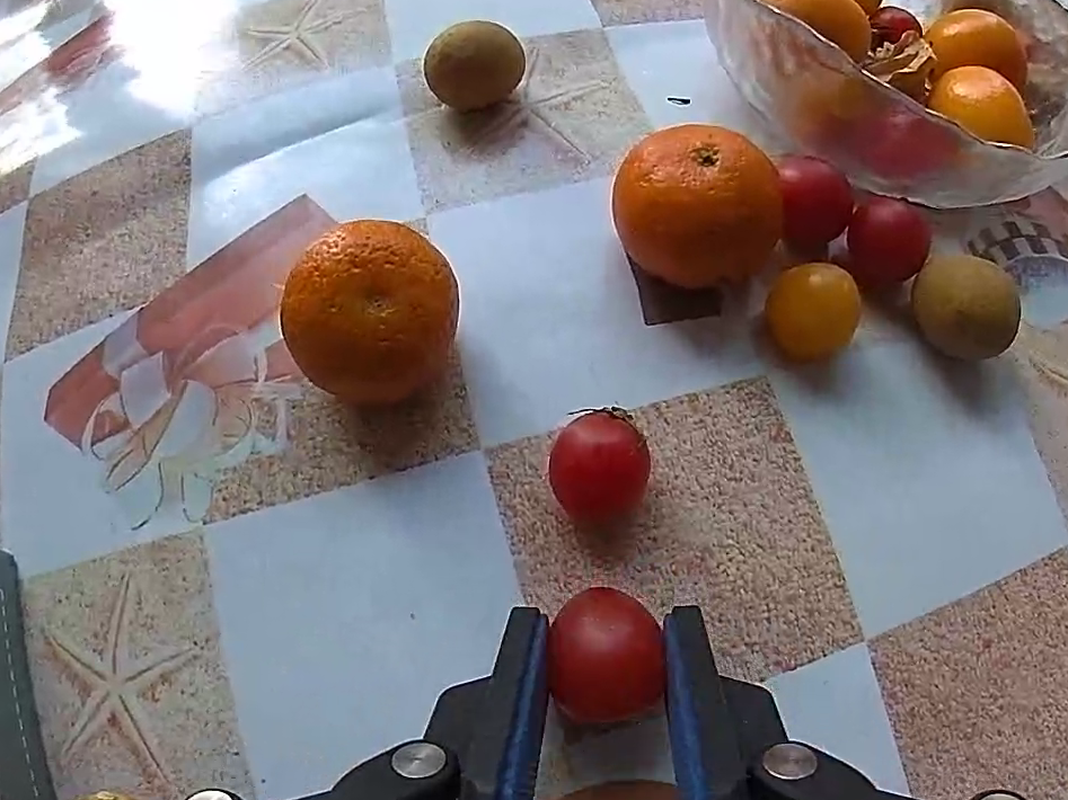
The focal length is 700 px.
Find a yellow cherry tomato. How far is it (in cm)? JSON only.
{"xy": [810, 311], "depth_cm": 14.5}
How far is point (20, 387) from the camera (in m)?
0.140
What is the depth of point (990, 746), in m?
0.130
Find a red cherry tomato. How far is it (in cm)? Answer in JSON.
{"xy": [602, 637], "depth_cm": 11.0}
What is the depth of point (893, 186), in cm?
15.4
